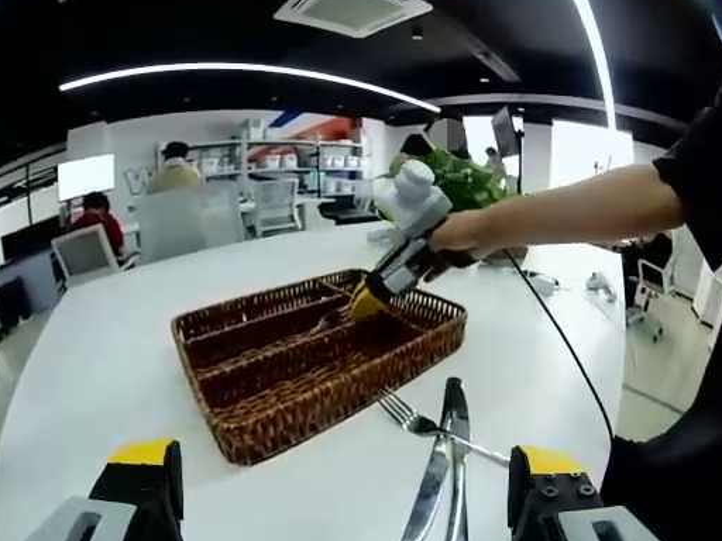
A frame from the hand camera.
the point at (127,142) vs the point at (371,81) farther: the point at (371,81)
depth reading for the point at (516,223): 0.29 meters
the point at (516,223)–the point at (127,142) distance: 4.98 meters
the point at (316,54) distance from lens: 3.11 meters
